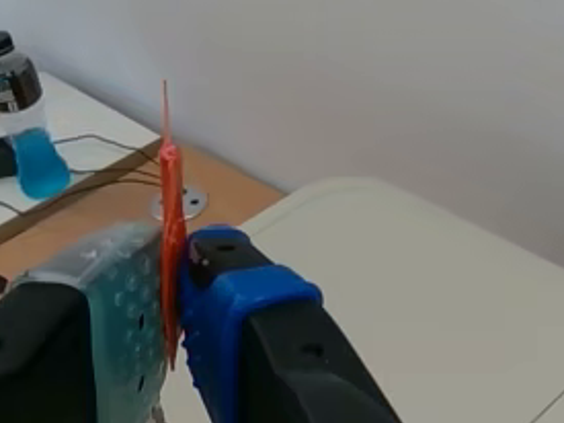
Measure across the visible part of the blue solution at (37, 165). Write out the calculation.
Real size: about 9.1 cm
Edge pixels: (22, 135), (53, 195)
Apparent size = sqrt((53 - 22)^2 + (195 - 135)^2) = 68 px
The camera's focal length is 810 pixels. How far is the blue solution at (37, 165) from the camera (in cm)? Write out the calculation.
Depth = focal length * real size / apparent size = 810 * 9.1 / 68 = 108.4 cm
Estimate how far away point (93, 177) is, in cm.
110.4
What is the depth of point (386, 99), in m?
0.791
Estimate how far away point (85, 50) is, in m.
1.264
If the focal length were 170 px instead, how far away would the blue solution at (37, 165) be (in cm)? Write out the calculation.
Depth = focal length * real size / apparent size = 170 * 9.1 / 68 = 22.8 cm
